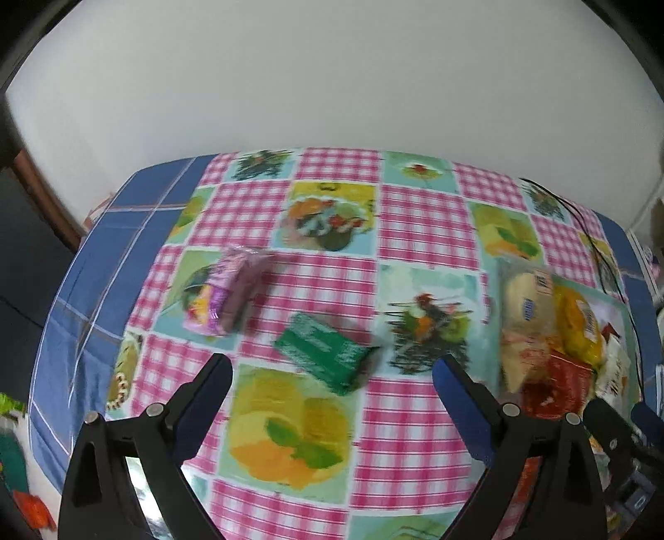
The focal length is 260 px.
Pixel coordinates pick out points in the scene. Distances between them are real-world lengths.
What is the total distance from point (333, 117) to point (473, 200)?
0.823 ft

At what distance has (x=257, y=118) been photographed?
0.36 metres

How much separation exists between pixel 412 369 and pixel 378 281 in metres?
0.10

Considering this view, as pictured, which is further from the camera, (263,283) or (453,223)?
(453,223)

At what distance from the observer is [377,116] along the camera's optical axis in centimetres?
33.0

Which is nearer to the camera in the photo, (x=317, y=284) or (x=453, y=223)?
(x=317, y=284)

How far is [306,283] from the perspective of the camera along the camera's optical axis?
0.27m

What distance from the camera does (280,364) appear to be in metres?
0.22

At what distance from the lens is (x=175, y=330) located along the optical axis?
0.24 meters

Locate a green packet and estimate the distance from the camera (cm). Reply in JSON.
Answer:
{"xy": [328, 357], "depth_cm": 20.0}

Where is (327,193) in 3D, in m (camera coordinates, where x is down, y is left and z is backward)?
(-0.122, 0.005, -0.324)

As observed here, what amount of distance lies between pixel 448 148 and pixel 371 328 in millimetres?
329

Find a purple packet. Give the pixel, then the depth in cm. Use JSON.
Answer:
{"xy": [230, 295], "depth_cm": 22.4}

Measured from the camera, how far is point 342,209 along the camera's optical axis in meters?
0.31

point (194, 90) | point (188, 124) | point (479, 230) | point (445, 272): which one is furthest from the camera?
point (188, 124)

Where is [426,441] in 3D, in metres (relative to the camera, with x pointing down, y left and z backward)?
(0.136, -0.083, -0.180)

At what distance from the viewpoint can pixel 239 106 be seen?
0.34 metres

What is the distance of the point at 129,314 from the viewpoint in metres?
0.25

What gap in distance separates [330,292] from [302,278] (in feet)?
0.11
